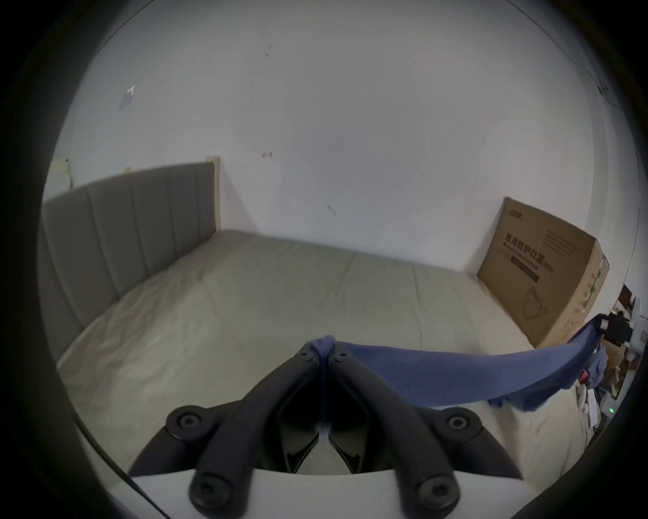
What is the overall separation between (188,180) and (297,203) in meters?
0.499

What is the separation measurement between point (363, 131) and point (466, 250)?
813mm

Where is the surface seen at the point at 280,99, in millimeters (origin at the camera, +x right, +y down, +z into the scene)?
(-197, -720, 648)

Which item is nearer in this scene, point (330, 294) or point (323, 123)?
point (330, 294)

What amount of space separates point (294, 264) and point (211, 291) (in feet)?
1.042

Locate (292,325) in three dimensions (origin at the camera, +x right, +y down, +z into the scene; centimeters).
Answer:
(-7.7, 15.8, 44.2)

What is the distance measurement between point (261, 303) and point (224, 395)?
26.7 cm

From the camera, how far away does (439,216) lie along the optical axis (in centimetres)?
81.5

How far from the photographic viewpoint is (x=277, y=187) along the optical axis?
83.9 cm

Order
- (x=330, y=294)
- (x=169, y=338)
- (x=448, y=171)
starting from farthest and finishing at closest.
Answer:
(x=448, y=171) > (x=330, y=294) > (x=169, y=338)

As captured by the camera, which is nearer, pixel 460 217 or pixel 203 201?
pixel 203 201

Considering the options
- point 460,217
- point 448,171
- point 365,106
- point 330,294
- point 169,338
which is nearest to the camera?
point 169,338

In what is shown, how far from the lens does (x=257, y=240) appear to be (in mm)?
869

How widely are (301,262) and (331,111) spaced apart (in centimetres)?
66.2

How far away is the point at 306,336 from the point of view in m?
0.416

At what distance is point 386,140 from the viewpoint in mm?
696

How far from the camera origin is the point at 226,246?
2.519ft

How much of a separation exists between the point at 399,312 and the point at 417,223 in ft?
1.662

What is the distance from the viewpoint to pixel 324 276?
26.32 inches

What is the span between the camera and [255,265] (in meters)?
0.660

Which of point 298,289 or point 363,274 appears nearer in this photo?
point 298,289

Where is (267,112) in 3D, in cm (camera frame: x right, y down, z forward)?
(-25.8, -67.3, 68.0)

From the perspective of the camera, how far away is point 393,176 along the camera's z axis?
766 millimetres
